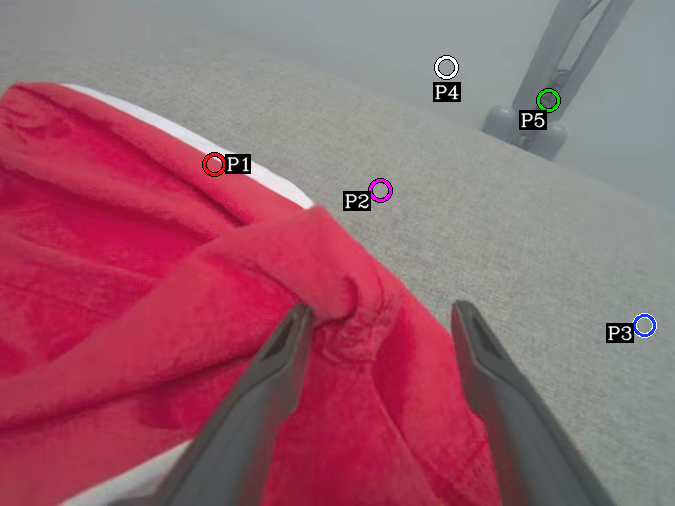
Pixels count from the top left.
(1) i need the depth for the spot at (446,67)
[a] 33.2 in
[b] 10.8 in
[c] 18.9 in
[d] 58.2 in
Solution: [c]
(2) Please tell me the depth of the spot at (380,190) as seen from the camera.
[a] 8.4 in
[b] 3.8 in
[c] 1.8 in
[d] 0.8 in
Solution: [a]
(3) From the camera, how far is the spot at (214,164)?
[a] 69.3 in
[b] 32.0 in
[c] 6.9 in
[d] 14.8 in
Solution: [c]
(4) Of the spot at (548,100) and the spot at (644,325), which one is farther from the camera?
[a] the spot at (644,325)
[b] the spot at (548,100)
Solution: [b]
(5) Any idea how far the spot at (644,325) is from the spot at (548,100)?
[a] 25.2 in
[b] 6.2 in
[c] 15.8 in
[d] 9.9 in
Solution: [c]
